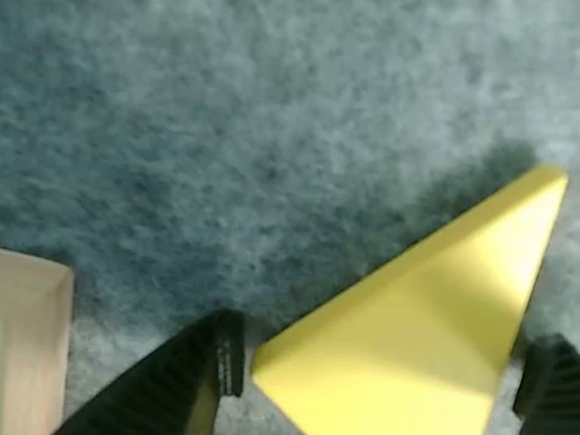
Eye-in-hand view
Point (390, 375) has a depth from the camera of 110 mm.
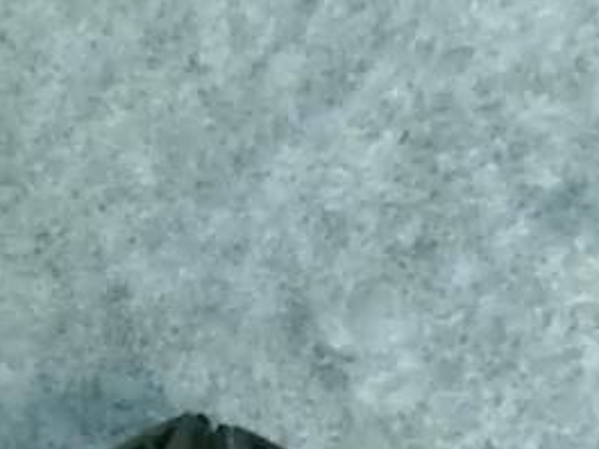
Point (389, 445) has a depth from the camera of 135 mm.
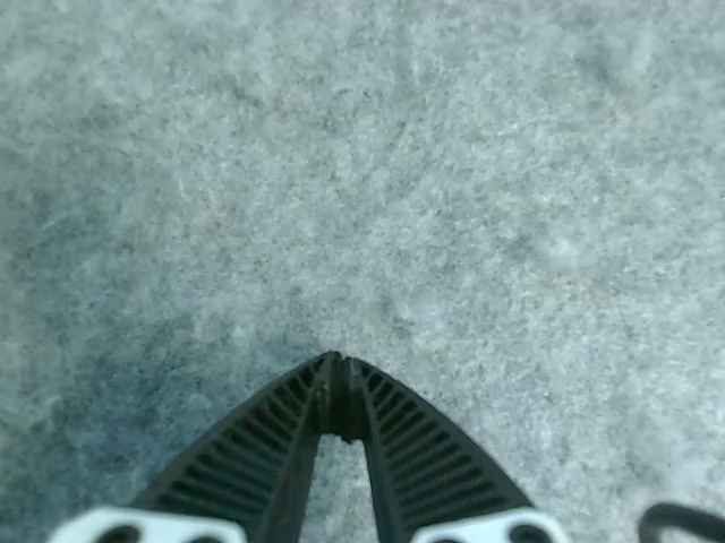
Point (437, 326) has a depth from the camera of 137 mm.
